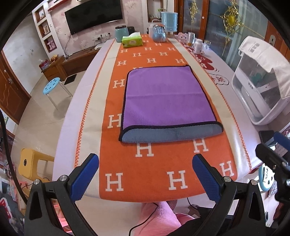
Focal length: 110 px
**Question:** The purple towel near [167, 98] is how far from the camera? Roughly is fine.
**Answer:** approx. 353 mm

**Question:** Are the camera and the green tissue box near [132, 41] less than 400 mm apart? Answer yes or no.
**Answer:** no

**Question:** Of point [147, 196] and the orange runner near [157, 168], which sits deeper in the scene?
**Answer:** the orange runner near [157, 168]

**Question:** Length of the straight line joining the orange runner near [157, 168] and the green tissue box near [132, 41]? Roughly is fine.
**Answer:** approx. 737 mm

